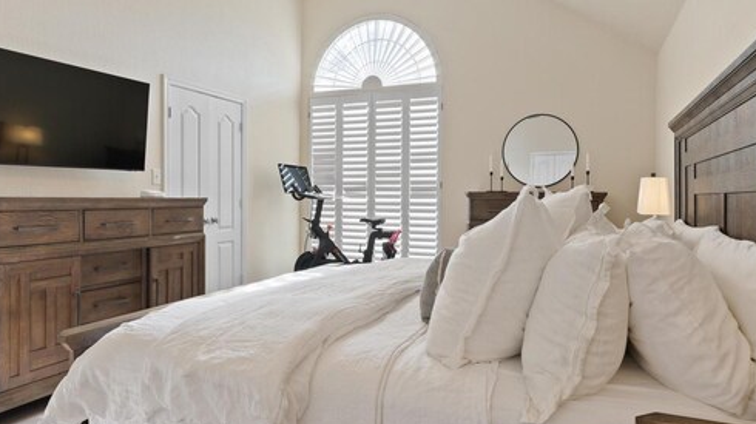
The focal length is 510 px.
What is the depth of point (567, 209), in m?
2.021
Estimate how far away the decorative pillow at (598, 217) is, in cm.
210.7
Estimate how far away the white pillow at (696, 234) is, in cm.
189.3
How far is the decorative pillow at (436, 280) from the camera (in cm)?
179.5
